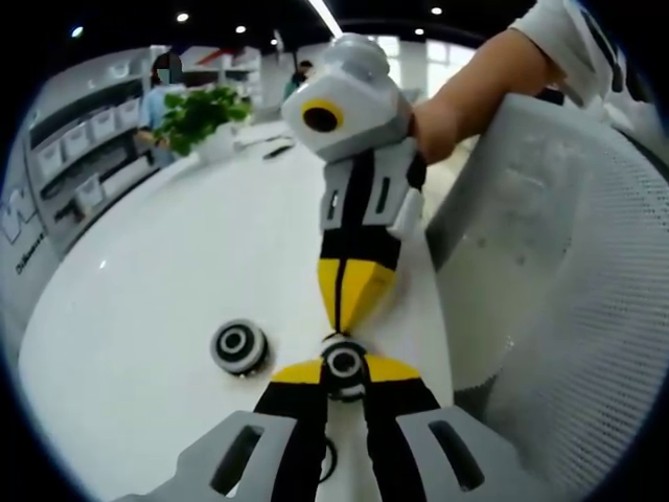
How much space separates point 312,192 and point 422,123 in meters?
0.219

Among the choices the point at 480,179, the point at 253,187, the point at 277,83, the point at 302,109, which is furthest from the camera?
the point at 277,83

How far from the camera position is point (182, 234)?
288mm

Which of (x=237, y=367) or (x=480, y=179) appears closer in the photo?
(x=237, y=367)

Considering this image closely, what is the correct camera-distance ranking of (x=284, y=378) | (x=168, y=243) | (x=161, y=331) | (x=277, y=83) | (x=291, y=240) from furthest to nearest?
(x=277, y=83) → (x=168, y=243) → (x=291, y=240) → (x=161, y=331) → (x=284, y=378)

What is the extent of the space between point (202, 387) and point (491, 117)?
1.184ft

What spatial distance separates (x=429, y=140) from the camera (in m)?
0.159

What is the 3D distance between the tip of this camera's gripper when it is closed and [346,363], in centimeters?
1.6

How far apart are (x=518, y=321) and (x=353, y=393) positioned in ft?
0.449

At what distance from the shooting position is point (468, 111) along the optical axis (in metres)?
0.161

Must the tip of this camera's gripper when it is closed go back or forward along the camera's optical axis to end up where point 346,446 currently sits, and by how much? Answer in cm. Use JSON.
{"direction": "back", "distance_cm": 2.0}

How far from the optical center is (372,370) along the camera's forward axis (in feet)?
0.296

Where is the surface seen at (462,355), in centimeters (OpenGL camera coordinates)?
(11.4, -9.2, -17.0)

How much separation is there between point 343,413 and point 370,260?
0.318ft

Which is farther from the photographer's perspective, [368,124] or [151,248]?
[151,248]

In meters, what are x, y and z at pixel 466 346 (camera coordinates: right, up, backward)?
(0.117, -0.083, -0.170)

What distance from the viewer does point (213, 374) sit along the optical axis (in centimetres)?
13.1

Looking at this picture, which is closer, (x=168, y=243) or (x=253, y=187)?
(x=168, y=243)

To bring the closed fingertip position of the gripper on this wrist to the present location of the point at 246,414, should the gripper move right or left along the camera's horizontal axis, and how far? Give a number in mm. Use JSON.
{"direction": "left", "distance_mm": 34}

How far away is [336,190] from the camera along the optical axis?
0.166 meters

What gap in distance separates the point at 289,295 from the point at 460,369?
6.78 inches

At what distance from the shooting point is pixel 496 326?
0.488ft

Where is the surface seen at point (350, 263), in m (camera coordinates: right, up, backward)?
(0.006, -0.004, -0.134)

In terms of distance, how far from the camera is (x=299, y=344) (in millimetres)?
152

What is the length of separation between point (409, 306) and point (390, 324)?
2.3 cm

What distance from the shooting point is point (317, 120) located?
0.403ft

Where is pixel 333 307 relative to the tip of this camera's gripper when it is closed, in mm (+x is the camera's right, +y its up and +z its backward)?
(-8, 26, -24)
